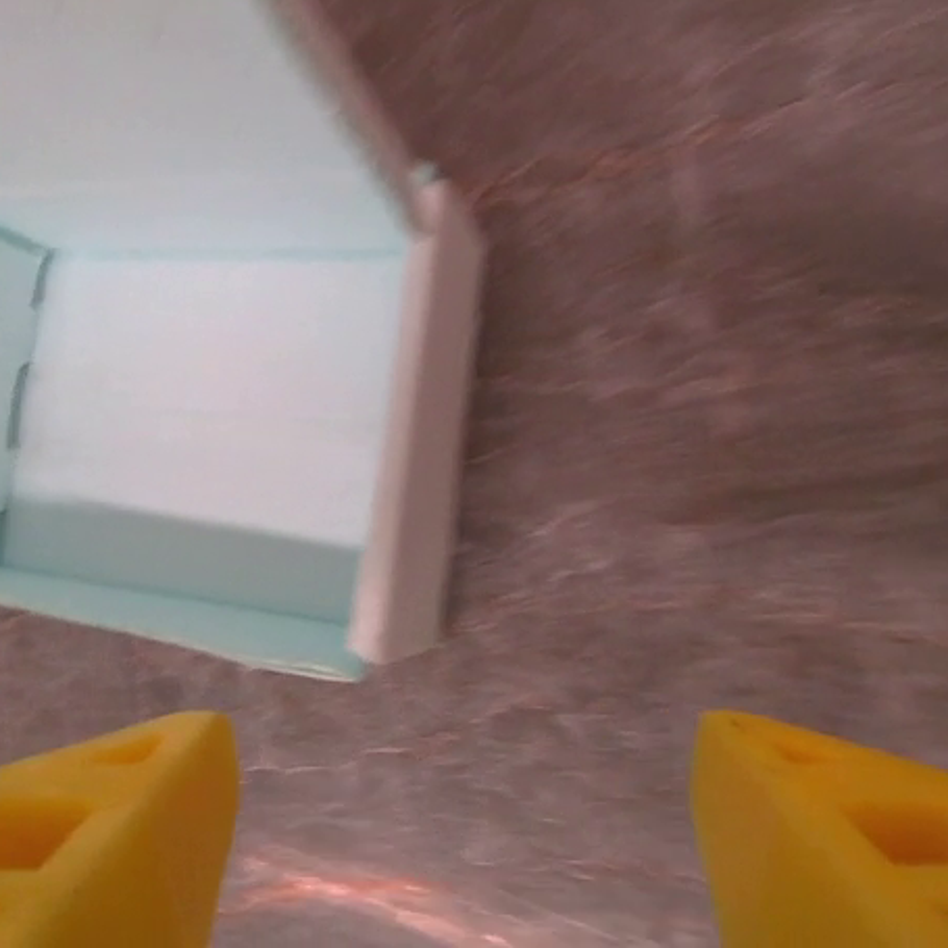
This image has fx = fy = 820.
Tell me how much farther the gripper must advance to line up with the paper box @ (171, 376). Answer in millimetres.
150 millimetres from the fingertips.
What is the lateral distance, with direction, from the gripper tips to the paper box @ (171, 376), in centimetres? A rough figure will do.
Maybe 8 centimetres left.
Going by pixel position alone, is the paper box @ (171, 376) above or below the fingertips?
In the image, the paper box @ (171, 376) is above the fingertips.
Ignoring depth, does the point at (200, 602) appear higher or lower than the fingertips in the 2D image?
In the 2D image, the point at (200, 602) appears higher than the fingertips.
